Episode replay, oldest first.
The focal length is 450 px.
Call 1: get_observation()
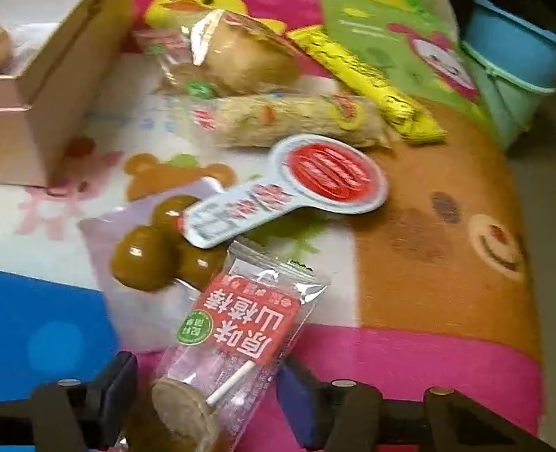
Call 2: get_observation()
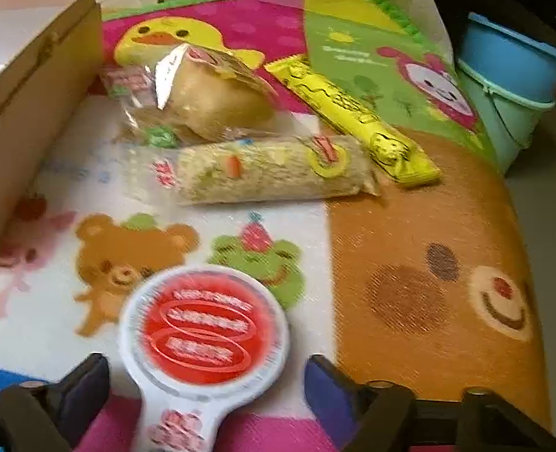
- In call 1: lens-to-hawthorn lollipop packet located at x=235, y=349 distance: 147 mm
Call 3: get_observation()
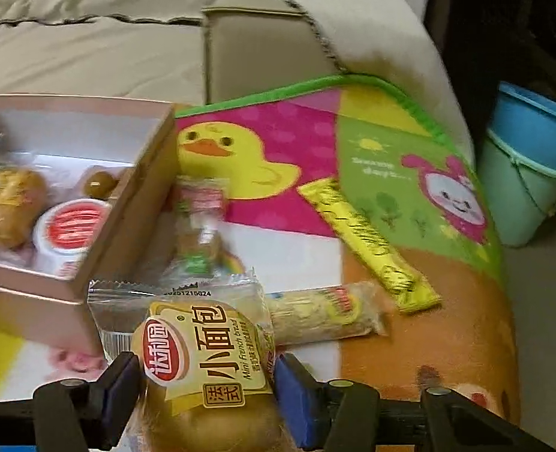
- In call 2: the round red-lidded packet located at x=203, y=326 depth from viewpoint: 153 mm
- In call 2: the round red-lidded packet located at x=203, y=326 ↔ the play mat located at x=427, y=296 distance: 103 mm
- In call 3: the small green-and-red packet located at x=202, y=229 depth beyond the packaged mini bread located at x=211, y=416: 206 mm
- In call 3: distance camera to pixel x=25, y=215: 283 mm
